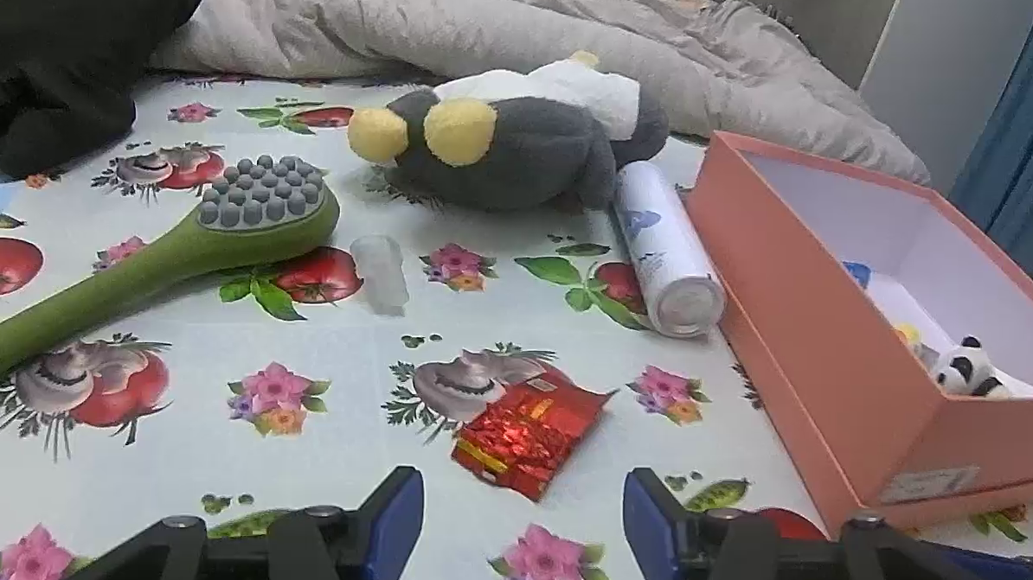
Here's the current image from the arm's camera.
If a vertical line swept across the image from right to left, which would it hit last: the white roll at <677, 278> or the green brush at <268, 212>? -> The green brush
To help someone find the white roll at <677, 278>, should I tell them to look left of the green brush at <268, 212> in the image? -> No
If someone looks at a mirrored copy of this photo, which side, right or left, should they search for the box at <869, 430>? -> Left
